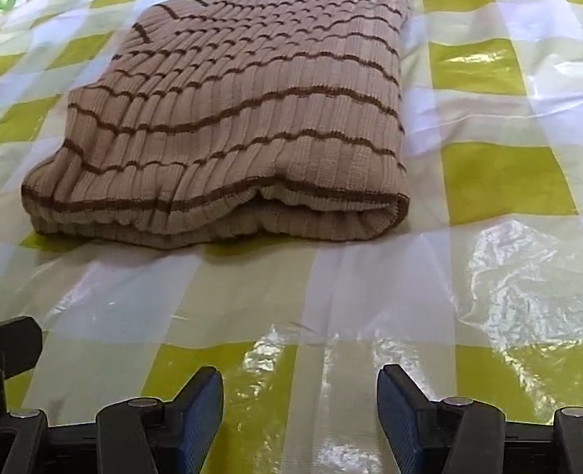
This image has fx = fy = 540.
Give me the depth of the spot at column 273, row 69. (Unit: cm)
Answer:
around 25.2 cm
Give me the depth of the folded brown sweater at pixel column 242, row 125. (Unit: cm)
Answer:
around 24.4 cm
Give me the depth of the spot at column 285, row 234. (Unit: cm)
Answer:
around 23.6 cm
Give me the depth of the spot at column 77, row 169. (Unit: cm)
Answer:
around 24.3 cm
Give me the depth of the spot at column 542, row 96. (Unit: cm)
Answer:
around 27.4 cm
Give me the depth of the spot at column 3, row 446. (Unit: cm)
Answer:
around 7.6 cm
